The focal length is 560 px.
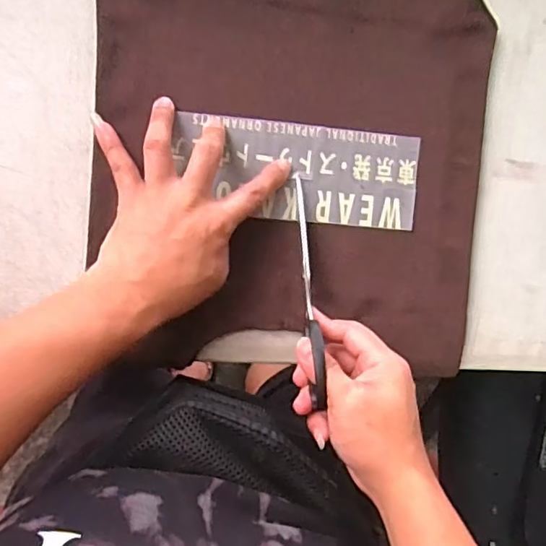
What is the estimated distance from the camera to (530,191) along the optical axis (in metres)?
0.48

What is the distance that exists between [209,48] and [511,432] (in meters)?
0.62

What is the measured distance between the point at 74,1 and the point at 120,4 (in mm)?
35

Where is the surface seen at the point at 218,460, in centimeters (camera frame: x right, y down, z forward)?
(-3.9, 13.3, 39.4)

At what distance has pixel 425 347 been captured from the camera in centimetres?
47.3

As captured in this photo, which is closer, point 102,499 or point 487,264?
point 102,499

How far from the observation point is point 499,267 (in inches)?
18.96

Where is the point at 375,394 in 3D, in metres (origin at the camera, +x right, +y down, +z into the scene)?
(0.070, 0.082, 0.376)

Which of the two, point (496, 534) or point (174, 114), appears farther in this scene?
point (496, 534)

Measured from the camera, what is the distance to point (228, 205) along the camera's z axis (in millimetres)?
404

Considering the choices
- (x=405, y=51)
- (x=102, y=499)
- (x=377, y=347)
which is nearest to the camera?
(x=102, y=499)

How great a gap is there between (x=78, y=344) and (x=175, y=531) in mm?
120

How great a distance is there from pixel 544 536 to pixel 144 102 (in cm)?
73.1

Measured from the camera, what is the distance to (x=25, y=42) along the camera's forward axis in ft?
1.38

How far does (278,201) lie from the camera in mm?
454

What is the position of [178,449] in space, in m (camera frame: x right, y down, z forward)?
(-0.066, 0.123, 0.389)

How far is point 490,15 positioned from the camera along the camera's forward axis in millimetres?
449

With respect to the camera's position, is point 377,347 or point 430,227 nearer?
point 377,347

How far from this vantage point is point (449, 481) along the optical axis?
78.0 centimetres

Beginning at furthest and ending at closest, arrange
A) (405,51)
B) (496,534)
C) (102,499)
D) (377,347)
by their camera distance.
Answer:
(496,534)
(405,51)
(377,347)
(102,499)

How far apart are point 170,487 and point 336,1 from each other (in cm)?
37.9

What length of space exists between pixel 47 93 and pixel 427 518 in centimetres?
40.4

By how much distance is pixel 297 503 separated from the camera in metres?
0.40
